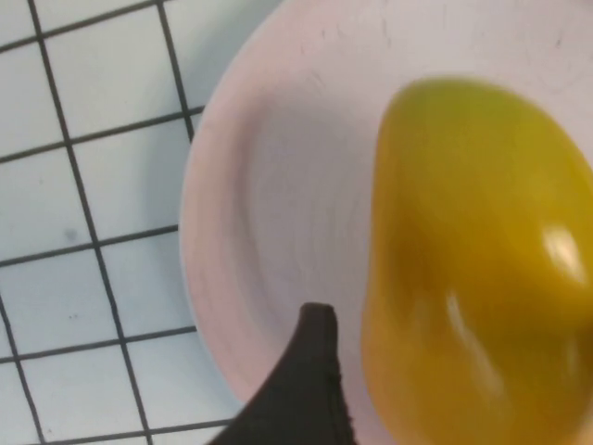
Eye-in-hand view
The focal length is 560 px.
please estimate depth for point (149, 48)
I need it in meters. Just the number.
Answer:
0.205
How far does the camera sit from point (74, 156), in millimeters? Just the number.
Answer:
219
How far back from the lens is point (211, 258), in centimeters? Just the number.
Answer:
19.8
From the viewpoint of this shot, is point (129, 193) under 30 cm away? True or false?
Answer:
True
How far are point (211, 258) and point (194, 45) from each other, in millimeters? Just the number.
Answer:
76
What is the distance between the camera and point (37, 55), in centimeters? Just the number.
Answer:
21.5
